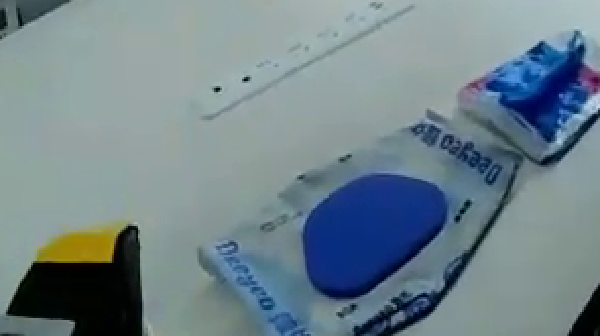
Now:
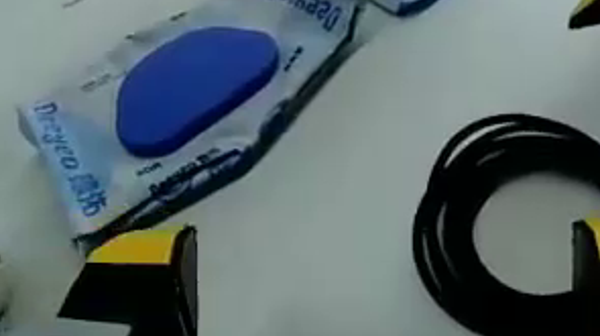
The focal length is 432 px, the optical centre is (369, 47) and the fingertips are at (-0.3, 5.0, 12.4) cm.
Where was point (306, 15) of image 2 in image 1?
[468, 168]
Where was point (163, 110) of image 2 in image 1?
[351, 256]
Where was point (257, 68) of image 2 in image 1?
[433, 219]
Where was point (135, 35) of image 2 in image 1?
[305, 176]
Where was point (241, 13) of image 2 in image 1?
[405, 159]
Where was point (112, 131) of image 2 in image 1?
[303, 273]
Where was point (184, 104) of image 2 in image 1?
[370, 251]
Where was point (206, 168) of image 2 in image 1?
[401, 310]
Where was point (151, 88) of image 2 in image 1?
[334, 232]
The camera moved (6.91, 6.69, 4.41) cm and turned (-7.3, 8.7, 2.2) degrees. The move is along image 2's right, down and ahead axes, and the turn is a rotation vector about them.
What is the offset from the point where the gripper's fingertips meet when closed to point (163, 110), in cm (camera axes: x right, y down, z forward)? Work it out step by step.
Match in image 1: (351, 256)
Lens distortion: too large to triangulate
Estimated depth: about 21.7 cm
Right of the camera: about -11.3 cm
Down from the camera: about 3.5 cm
Offset = (right, down, depth) - fingertips = (-11.3, 3.5, 21.7) - (-0.3, 5.0, 12.4) = (-11.0, -1.5, 9.3) cm
Between the fingers? no
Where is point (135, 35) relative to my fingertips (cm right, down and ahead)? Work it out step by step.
Match in image 1: (305, 176)
Lens distortion: too large to triangulate
Estimated depth: about 26.4 cm
Right of the camera: about -16.0 cm
Down from the camera: about -0.8 cm
Offset = (right, down, depth) - fingertips = (-16.0, -0.8, 26.4) - (-0.3, 5.0, 12.4) = (-15.7, -5.8, 14.0) cm
Between the fingers? no
